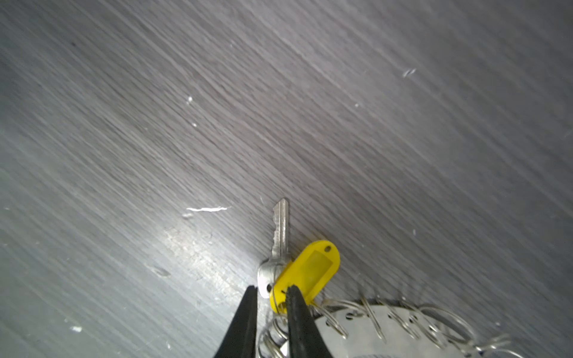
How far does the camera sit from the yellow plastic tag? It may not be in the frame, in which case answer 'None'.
approx. 10.9 centimetres
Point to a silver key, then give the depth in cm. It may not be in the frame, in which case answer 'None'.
<281, 229>, 11.1 centimetres
